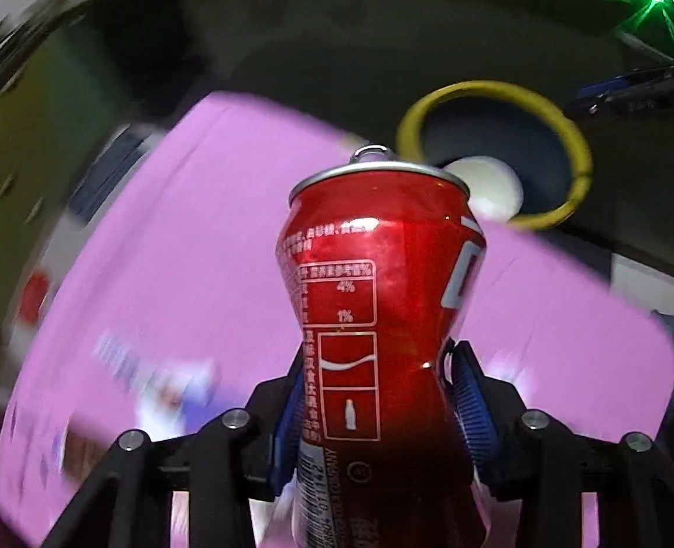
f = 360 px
Input: The pink tablecloth at [182, 259] from the point at [496, 191], distance (mm)? Tell me briefly.
Output: Approximately 460 millimetres.
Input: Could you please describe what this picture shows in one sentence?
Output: A black gripper is holding a dented red drink can above a pink surface, with a yellow-rimmed round object and some blurry items in the background.
Input: Could you estimate how far the dented red soda can at [381, 347] is from the camera (mm)? Tell me briefly.
Output: Estimated at 84 millimetres.
Input: How far would I have to move to get from pixel [321, 536] to the dented red soda can at [381, 347] in a straight line (mm)? Tell me briefly.
Output: 56 millimetres
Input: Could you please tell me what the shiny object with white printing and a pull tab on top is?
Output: It is a drink can.
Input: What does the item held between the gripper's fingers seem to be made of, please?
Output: It seems to be made of thin metal, probably aluminum.
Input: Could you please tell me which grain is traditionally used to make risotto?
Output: Short-grain rice, such as Arborio.
